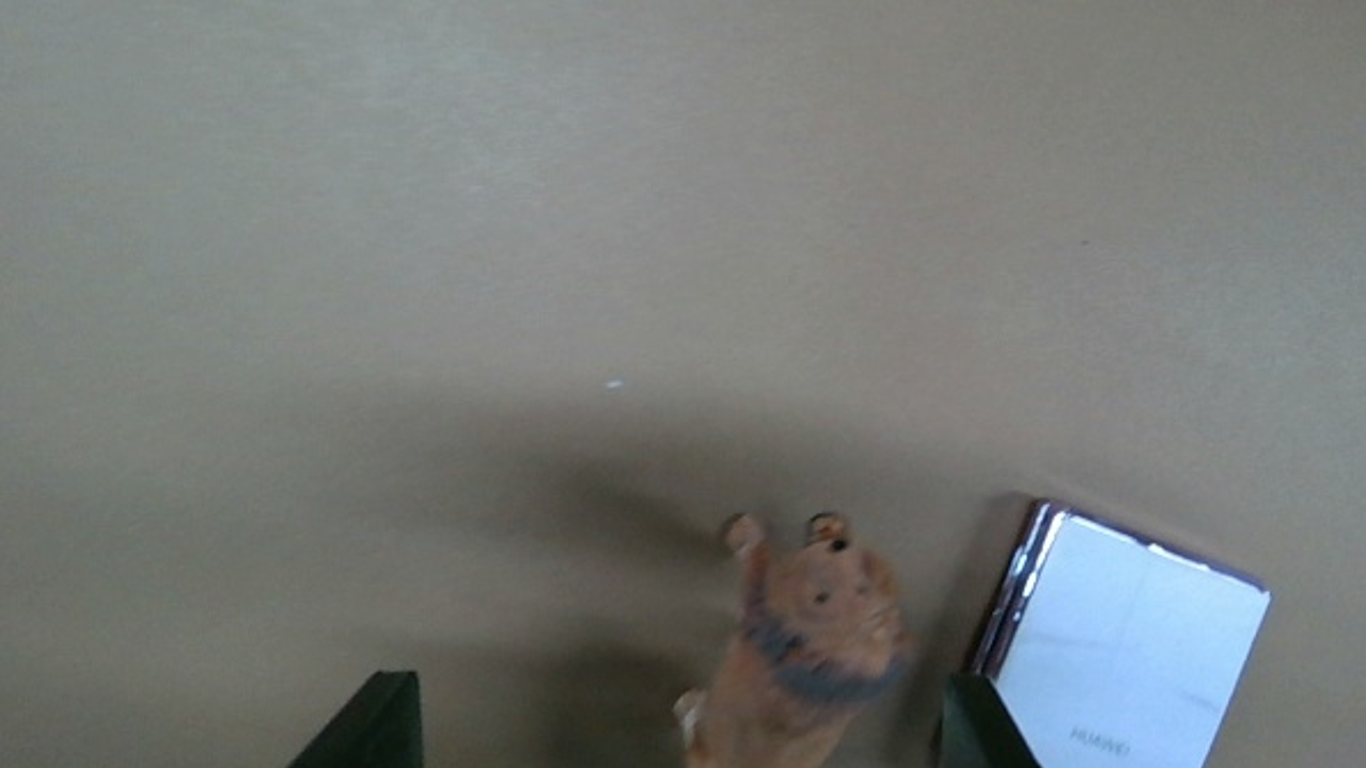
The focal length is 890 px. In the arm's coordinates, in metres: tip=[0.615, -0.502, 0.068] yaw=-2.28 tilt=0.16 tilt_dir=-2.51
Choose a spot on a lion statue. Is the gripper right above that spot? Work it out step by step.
Lion statue: pixel (791, 691)
Where the gripper would land: (657, 552)
Error right in the picture ≈ 0.022 m
Error up in the picture ≈ -0.005 m
Picture right, in the arm's axes = (cos(yaw), sin(yaw)) = (cos(-2.28), sin(-2.28)) = (-0.651, -0.759)
Picture up, in the arm's axes = (-sin(yaw), cos(yaw)) = (0.759, -0.651)
Move = error right · picture right + error up · picture up = 0.022 · (-0.651, -0.759) + (-0.005) · (0.759, -0.651) = (-0.018, -0.013) m
New position = tip + move = (0.615, -0.502) + (-0.018, -0.013) = (0.597, -0.515) m
Distance to move = √((-0.018)² + (-0.013)²) = 0.022 m
Lined up (within 0.02 m)? 0.022 ≥ 0.02, so no
